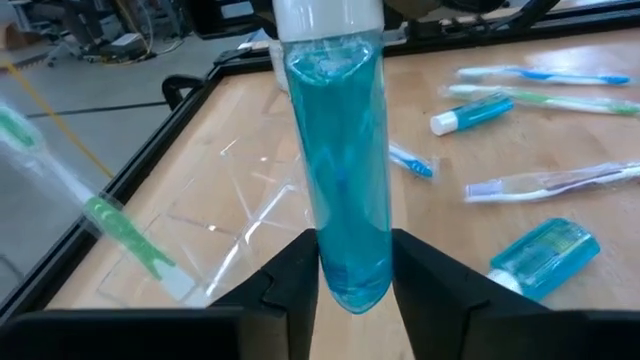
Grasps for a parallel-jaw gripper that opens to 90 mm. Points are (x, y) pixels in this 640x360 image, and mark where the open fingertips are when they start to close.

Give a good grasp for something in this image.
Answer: [[501, 238], [582, 296]]

